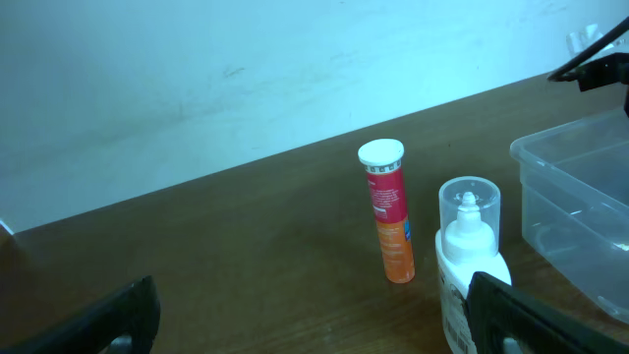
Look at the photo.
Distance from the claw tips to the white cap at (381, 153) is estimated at 6.4 inches.
